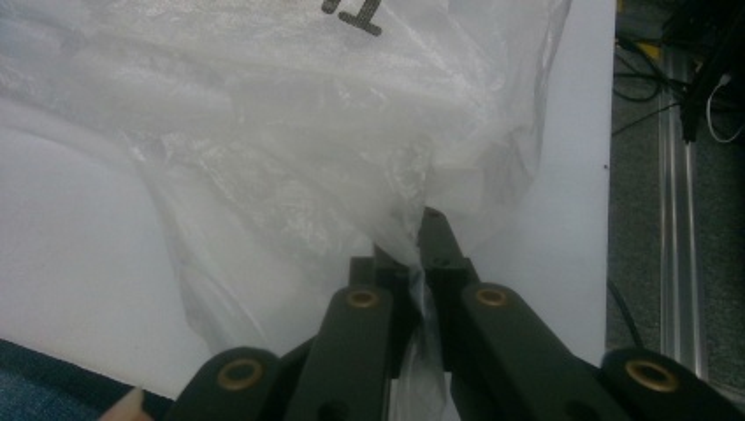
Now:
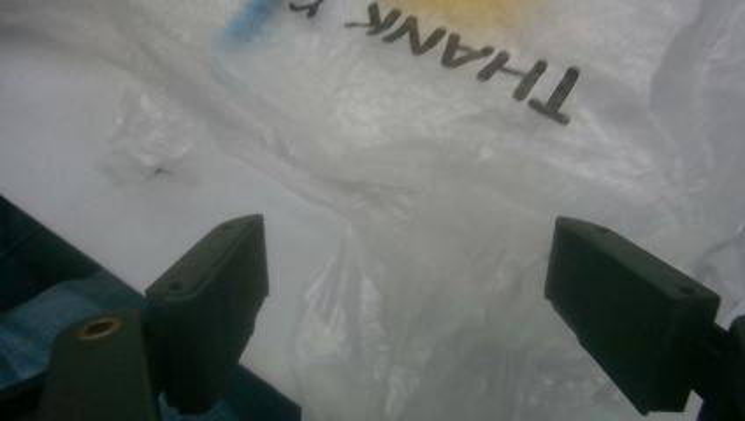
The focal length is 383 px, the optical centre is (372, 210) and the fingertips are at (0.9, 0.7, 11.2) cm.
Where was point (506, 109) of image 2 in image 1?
[317, 22]
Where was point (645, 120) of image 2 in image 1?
[448, 25]
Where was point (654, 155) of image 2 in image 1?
[459, 58]
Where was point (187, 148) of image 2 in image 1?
out of view
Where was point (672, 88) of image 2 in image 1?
out of view
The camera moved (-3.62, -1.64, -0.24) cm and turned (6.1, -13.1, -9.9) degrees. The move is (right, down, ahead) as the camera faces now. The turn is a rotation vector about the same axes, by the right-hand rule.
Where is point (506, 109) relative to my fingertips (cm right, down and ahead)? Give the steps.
Match in image 1: (317, 22)
Lens distortion: small
With the camera's turn undone = (317, 22) rotated by (-6.1, 13.1, 9.9) degrees = (434, 71)
Disparity in x = 434 - 506 = -72 px
Pixels from centre = 434 - 372 = 62 px
Depth = (focal length * move right - pixels from centre * move ahead) / disparity = (383 * (-3.62) - 62 * (-0.24)) / (-72) = (-1386.46 - (-14.88)) / (-72) = -1371.58 / (-72) = 19.0 cm
Right of the camera = (x - centre x) * depth / focal length = (506 - 372) * 19.0 / 383 = 6.6 cm
Down from the camera = (y - centre y) * depth / focal length = (109 - 210) * 19.0 / 383 = -5.0 cm
From the fingertips = (right, down, depth) - fingertips = (6.6, -5.0, 19.0) - (0.9, 0.7, 11.2) = (5.7, -5.7, 7.8) cm
Between the fingers? no
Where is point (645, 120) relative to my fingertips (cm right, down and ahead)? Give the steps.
Match in image 1: (448, 25)
Lens distortion: small
With the camera's turn undone = (448, 25) rotated by (-6.1, 13.1, 9.9) degrees = (569, 84)
Disparity in x = 569 - 645 = -76 px
Pixels from centre = 569 - 372 = 197 px
Depth = (focal length * move right - pixels from centre * move ahead) / disparity = (383 * (-3.62) - 197 * (-0.24)) / (-76) = (-1386.46 - (-47.28)) / (-76) = -1339.18 / (-76) = 17.6 cm
Right of the camera ≈ 12.7 cm
Down from the camera ≈ -4.2 cm
From the fingertips = (right, down, depth) - fingertips = (12.7, -4.2, 17.6) - (0.9, 0.7, 11.2) = (11.8, -4.9, 6.4) cm
Between the fingers? no
